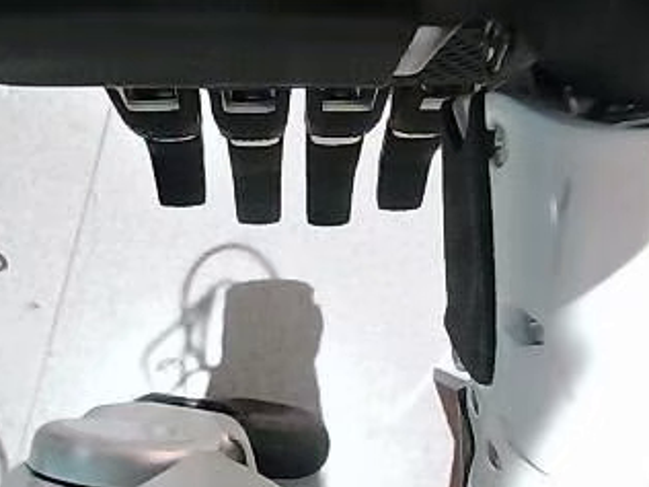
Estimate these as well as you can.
In this photo, does the point at (216, 148) lie less than 30 cm from the point the shot was taken from?
no
What is the distance between the point at (344, 356) and the point at (23, 99), measured point to point, in centimetres? Number only.
35.4
What's the camera depth reading for the point at (66, 372), in centimetres? Number only.
52.1
How far off is the point at (87, 370) from whoever took this picture, in centimetres? Number only.
52.3
Say how far the point at (432, 222) is from the point at (87, 370). (in centimetres) Number only.
31.8
I'm wondering how far the point at (280, 422) is from the point at (216, 148). (in centimetres) Number only.
24.2
How far away from the viewer does the point at (432, 222) sit, in centimetres? Number only.
58.9
